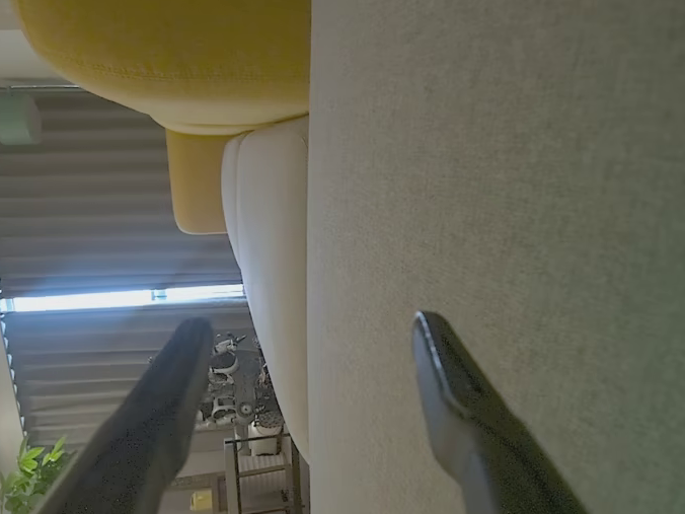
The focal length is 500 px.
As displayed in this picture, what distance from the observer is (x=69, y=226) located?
3597 mm

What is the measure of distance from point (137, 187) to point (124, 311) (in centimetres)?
98.7

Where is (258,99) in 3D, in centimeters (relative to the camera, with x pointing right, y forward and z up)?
(-10.4, 62.6, 19.4)

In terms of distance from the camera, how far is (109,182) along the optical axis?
11.824 feet

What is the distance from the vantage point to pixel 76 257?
11.975 feet

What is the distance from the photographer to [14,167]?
343.4cm

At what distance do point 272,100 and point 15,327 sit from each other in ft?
12.998

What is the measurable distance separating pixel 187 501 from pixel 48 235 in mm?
2258

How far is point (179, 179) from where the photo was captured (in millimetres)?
2907

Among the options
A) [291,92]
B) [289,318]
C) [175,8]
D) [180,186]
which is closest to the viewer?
[175,8]

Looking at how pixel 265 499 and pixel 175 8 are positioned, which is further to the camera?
pixel 265 499

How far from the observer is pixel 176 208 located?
3005 mm

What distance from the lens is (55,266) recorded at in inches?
142.96

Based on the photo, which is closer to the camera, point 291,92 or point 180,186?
point 291,92

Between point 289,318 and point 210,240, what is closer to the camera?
point 289,318

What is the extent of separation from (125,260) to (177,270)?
1.317 feet

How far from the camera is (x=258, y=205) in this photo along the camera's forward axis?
1023mm

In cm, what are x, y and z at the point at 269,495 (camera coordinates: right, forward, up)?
(-52.5, 344.8, -170.9)

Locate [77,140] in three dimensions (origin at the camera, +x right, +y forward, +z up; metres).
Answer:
(-1.894, 3.492, 0.836)

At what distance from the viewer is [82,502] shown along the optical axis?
0.203 feet

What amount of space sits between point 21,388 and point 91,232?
1.431m

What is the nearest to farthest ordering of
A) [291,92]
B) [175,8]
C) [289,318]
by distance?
[175,8] < [291,92] < [289,318]

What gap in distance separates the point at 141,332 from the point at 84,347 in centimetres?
46.1
